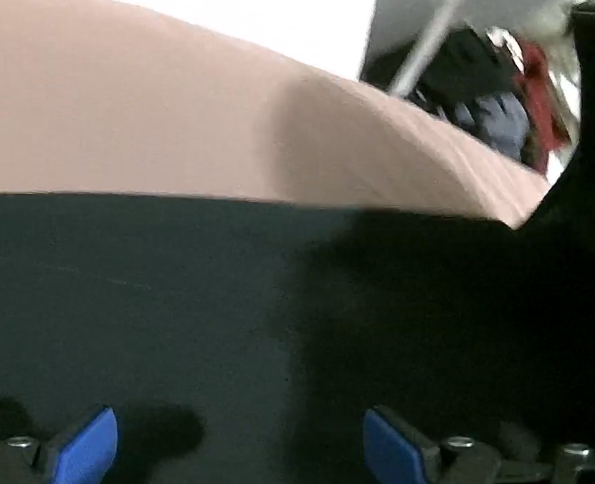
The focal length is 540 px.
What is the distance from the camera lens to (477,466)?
0.296 ft

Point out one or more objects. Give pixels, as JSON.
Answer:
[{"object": "garment", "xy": [54, 305]}]

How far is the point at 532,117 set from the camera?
32.95 inches

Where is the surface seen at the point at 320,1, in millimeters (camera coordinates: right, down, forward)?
(33, -286, 594)

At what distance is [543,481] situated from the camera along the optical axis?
8.6cm

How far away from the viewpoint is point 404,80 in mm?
796

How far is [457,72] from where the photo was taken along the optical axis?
791 mm

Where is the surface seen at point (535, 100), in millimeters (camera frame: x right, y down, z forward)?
(405, -249, 827)

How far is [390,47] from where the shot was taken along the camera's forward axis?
804 mm

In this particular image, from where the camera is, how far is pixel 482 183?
497mm

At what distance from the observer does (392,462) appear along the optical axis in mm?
115
